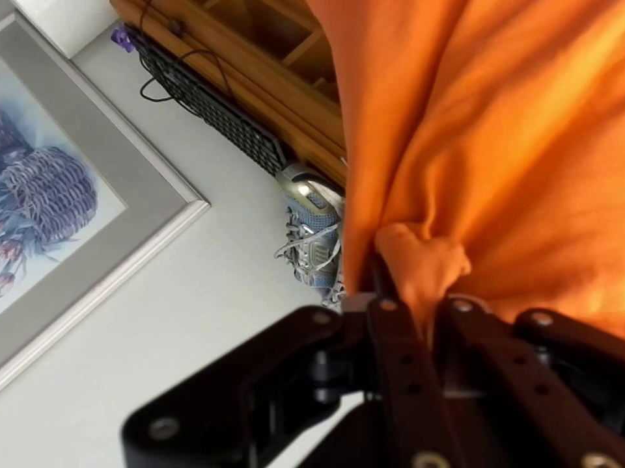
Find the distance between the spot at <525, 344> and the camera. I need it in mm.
104 mm.
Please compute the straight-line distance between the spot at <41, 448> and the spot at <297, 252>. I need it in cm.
53.8 cm.
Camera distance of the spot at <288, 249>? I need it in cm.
80.6 cm.
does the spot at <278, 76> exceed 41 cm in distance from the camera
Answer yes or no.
Yes.
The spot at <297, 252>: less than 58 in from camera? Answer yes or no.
Yes.
